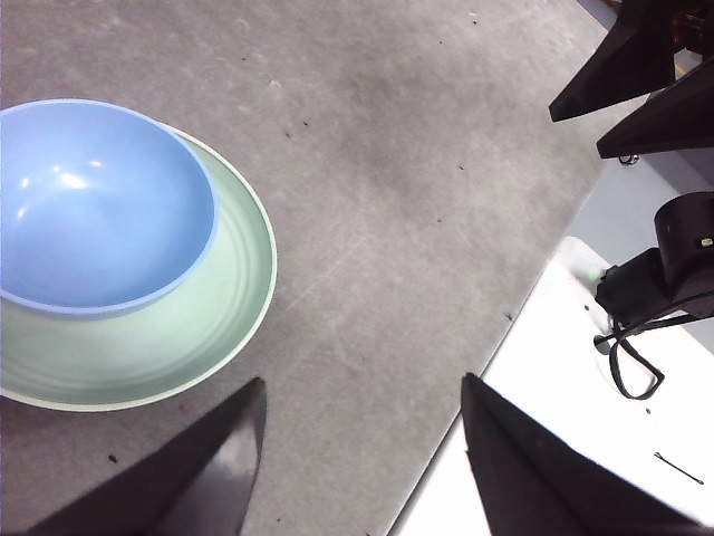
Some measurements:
Tell me the distance from the viewpoint to the spot at x=7, y=380. Answer in mm. No need to be exact. Digits only.
244
Tell me the distance from the viewpoint to the spot at x=304, y=212. Answer in mm. No need to be exact. Digits only.
403
Tell me the distance from the viewpoint to the spot at x=302, y=95. Answer in mm. No need to be exact. Digits only.
460
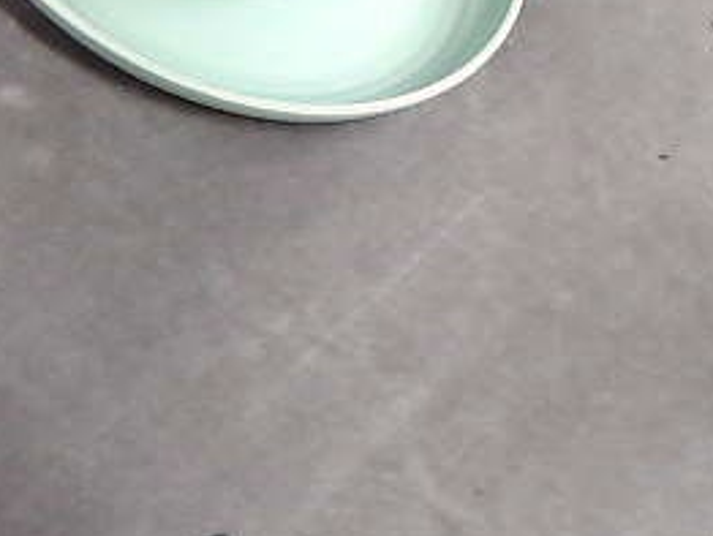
Tell me the distance from the viewpoint to the spot at x=311, y=346. Answer in mm. No need to be exact. Digits only.
369
Tell me the distance from the viewpoint to the spot at x=673, y=512. Answer in mm. No need to be exact. Digits only.
386
Tell me the distance from the viewpoint to the spot at x=99, y=34. Answer in mm. No need to be exact. Digits only.
368
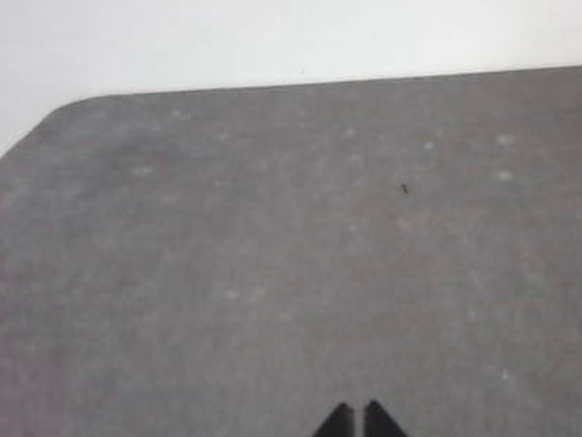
Tell me the distance from the viewpoint to the spot at x=364, y=356. Answer in mm. No need to be exact. Digits only.
310
Tell me the distance from the viewpoint to the spot at x=415, y=263. Answer in mm. No need to be exact. Digits only.
379
Tell me the distance from the viewpoint to the spot at x=530, y=88. Answer in mm. No need to be exact. Digits only.
635
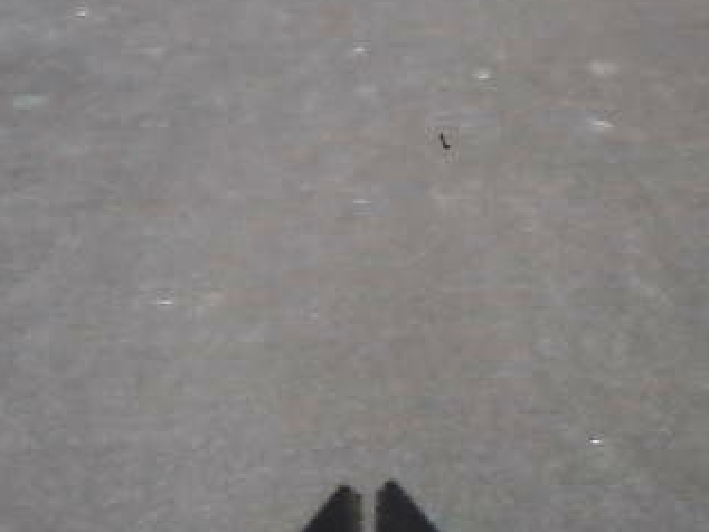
Tell me the distance from the viewpoint to the spot at x=450, y=74. Answer in mm. No need to be exact. Digits only.
536
Tell me the distance from the viewpoint to the spot at x=493, y=381. Answer in mm. No need to be exact. Digits only.
324
Tell me the distance from the viewpoint to the spot at x=273, y=454. Answer in mm. No need to be exact. Digits only.
299
